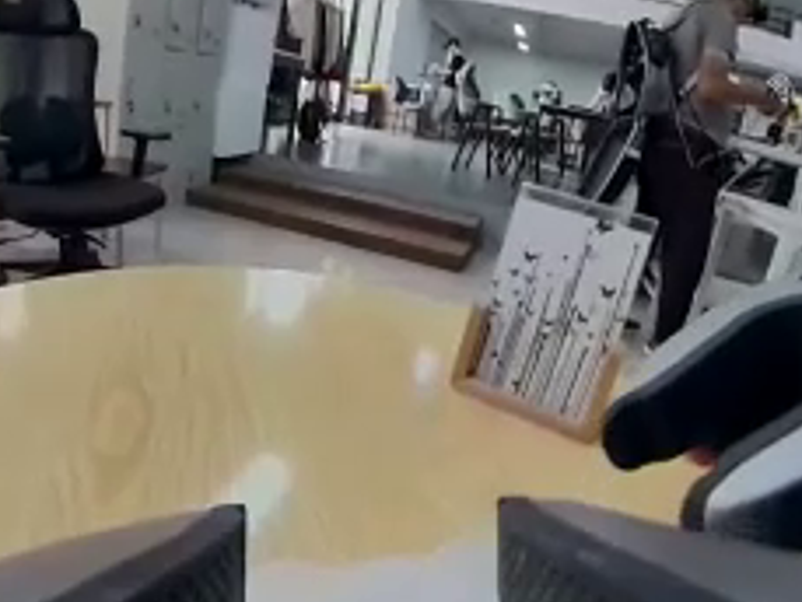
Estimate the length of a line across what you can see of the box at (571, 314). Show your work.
True span ≈ 8.8 cm
Endpoints: (492, 288), (622, 332)
Span in the image = √((622 − 492)² + (332 − 288)²) = 137 px
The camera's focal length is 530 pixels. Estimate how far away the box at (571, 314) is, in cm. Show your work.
Depth = focal length × true span ÷ span in the image = 530 × 8.8 ÷ 137 = 34.0 cm
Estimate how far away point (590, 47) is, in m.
4.528
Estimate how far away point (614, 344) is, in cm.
31.4
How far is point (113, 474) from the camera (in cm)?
23.0
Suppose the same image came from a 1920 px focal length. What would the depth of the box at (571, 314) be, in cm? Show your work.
Depth = focal length × true span ÷ span in the image = 1920 × 8.8 ÷ 137 = 123.3 cm
